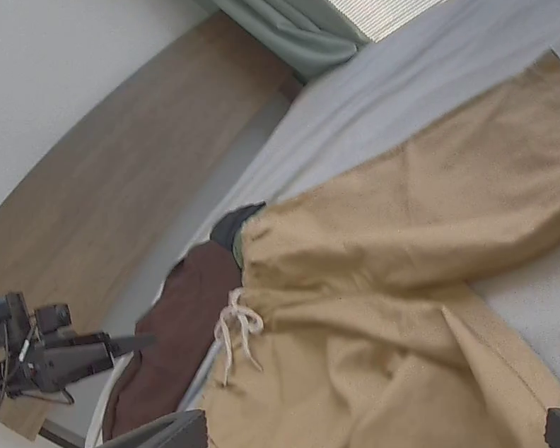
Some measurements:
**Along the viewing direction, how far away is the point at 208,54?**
1287 mm.

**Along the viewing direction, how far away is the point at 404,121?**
499 mm.

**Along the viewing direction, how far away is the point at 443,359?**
192 mm.

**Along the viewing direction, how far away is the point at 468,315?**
205 mm.

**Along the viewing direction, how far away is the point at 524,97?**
299 mm.

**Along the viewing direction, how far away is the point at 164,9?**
1254 mm.

